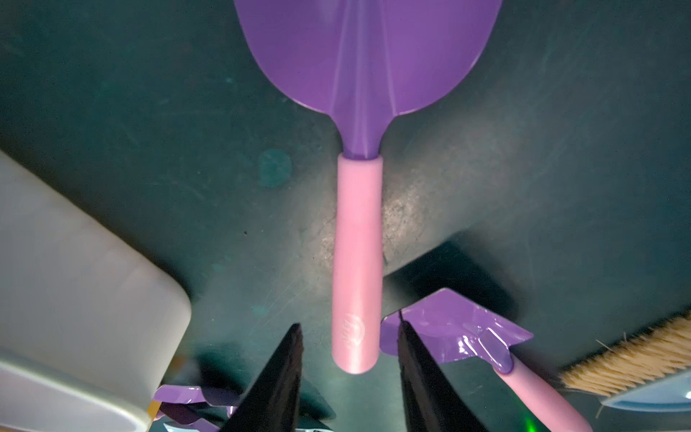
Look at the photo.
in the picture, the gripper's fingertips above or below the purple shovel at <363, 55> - below
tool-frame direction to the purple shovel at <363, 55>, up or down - up
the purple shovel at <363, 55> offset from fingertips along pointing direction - 1 inch
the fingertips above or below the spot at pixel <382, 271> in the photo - below
